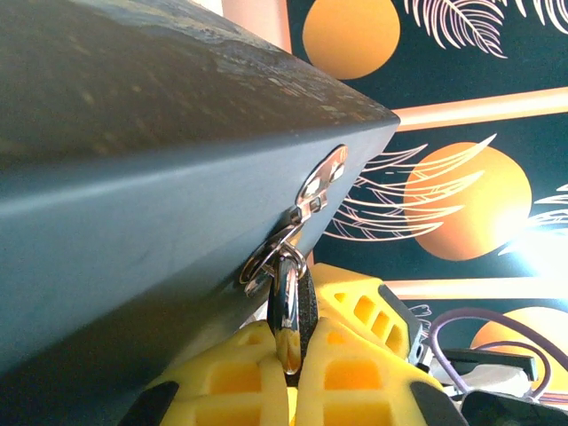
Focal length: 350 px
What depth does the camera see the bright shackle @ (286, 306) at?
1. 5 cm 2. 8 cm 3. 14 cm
2. 8 cm
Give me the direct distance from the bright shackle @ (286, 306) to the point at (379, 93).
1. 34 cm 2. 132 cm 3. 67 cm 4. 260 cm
3. 67 cm
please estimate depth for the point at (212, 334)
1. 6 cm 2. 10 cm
2. 10 cm
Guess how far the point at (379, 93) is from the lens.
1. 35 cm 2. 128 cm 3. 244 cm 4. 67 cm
4. 67 cm
